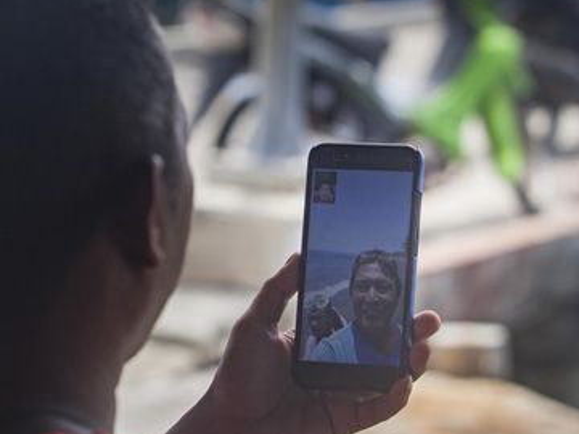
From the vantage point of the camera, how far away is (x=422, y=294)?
6682mm

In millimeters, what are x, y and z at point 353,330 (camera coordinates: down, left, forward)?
(85, -48, 1485)

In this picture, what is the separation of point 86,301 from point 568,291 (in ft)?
21.9

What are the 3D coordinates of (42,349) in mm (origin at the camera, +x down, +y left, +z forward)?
(90, 167, 1325)

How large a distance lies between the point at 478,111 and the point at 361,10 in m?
8.91

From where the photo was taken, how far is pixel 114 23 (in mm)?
1319

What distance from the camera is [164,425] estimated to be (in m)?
5.46

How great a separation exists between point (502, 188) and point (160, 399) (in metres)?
3.85

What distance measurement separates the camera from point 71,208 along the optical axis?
129cm

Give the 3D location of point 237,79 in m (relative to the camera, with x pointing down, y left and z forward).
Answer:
(-0.62, 0.24, 8.92)

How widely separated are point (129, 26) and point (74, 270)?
0.56 ft

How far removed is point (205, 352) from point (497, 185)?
3.27 m

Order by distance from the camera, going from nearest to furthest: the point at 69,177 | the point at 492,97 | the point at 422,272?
the point at 69,177 → the point at 422,272 → the point at 492,97

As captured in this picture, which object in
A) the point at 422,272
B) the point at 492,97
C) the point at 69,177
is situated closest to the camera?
the point at 69,177

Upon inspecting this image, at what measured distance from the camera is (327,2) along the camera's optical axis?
60.9 feet

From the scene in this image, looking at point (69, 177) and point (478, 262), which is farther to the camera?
point (478, 262)

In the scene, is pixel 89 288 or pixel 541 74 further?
pixel 541 74

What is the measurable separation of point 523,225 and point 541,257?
1.32 feet

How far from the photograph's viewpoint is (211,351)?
6303 millimetres

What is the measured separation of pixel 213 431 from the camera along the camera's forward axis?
1.53 m

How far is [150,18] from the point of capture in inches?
53.4

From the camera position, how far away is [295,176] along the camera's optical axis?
7.79 m

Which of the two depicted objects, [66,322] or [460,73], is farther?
[460,73]
